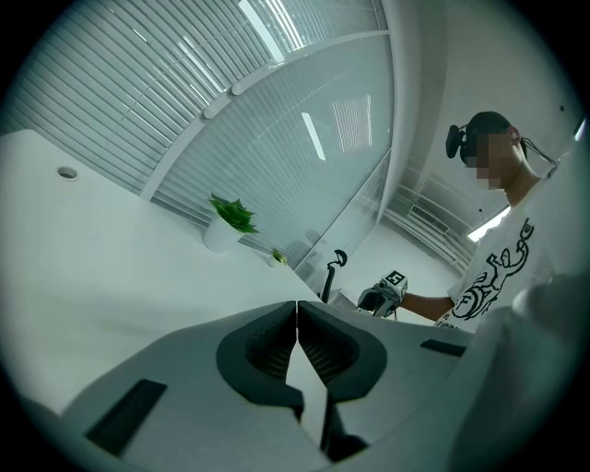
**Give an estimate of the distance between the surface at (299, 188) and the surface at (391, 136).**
53.1 inches

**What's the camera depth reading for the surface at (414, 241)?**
114.7 inches

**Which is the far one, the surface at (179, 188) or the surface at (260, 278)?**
the surface at (260, 278)

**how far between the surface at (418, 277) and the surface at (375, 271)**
44.2 inches

